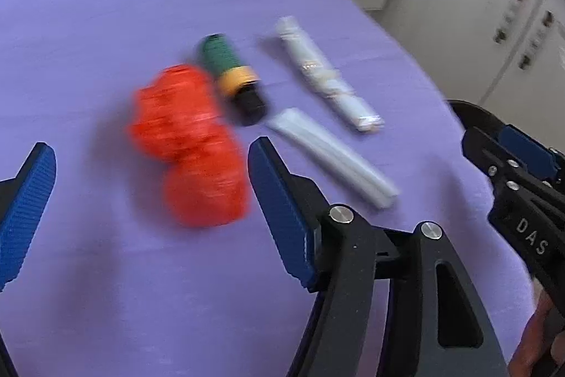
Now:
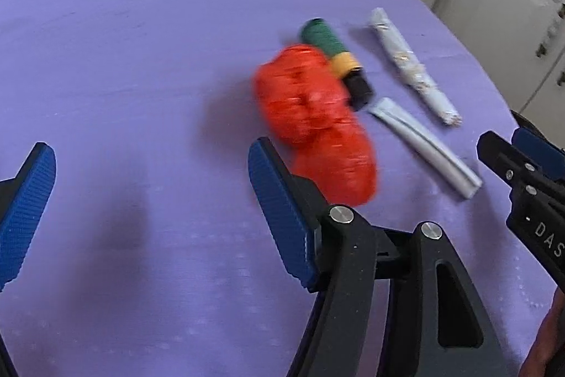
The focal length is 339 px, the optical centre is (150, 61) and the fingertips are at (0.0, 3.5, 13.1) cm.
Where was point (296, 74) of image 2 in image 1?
[164, 96]
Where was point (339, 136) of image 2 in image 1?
[207, 155]
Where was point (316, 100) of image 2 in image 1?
[180, 120]
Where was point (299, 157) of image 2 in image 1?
[169, 175]
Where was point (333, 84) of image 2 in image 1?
[206, 103]
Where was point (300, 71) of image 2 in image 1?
[169, 93]
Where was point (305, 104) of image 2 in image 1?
[169, 125]
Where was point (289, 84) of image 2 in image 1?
[155, 107]
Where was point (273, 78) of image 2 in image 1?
[141, 101]
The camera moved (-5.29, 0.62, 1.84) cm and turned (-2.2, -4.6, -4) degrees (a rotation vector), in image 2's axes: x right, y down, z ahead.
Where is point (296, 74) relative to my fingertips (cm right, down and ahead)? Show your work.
In image 1: (164, 96)
Lens distortion: too large to triangulate
Estimated depth: about 16.0 cm
Right of the camera: about 7.4 cm
Down from the camera: about 0.7 cm
Offset = (right, down, depth) - fingertips = (7.4, 0.7, 16.0) - (0.0, 3.5, 13.1) = (7.4, -2.8, 2.9) cm
Between the fingers? no
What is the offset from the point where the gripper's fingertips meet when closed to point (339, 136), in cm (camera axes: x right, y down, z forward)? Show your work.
In image 1: (207, 155)
Lens distortion: too large to triangulate
Estimated depth: about 14.0 cm
Right of the camera: about 8.9 cm
Down from the camera: about 3.5 cm
Offset = (right, down, depth) - fingertips = (8.9, 3.5, 14.0) - (0.0, 3.5, 13.1) = (8.9, 0.0, 0.9) cm
Between the fingers? no
